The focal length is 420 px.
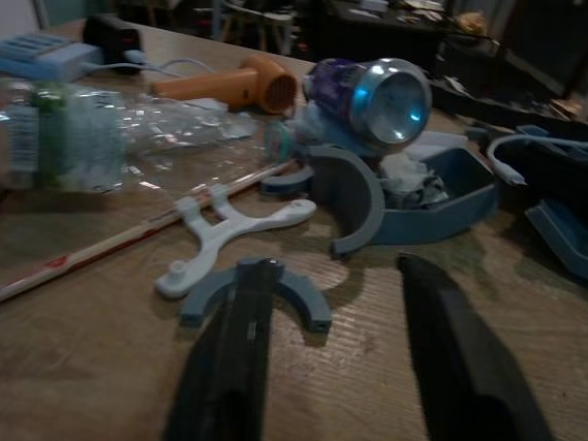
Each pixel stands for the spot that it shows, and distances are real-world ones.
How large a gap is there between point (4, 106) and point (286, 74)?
0.708 feet

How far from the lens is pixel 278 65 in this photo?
366mm

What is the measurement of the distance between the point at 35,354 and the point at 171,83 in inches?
8.90

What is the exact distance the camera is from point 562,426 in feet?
0.562

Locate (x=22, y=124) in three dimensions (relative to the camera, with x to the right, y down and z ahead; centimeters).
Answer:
(-12.8, -4.6, 20.2)

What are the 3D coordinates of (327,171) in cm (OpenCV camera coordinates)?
(2.1, -3.0, 26.4)

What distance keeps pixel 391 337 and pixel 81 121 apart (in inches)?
7.30

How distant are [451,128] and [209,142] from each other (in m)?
0.238

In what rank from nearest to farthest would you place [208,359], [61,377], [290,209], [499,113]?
1. [208,359]
2. [61,377]
3. [290,209]
4. [499,113]

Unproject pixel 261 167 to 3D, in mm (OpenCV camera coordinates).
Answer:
(-22, -36, 291)

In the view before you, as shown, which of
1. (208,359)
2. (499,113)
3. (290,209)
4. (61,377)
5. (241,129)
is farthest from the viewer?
(499,113)

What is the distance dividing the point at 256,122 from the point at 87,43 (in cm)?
21.0

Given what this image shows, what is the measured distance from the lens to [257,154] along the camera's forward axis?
0.993 ft

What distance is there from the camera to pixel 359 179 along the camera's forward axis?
241 mm

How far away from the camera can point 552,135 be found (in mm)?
339

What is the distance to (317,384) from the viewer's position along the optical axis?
0.572 ft

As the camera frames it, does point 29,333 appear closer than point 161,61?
Yes

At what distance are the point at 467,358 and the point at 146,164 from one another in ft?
0.717

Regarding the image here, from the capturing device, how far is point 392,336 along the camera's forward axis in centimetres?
19.9

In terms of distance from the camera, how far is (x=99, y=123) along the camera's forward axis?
0.219 m

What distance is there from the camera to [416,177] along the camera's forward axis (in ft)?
0.794

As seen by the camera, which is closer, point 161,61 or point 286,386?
point 286,386
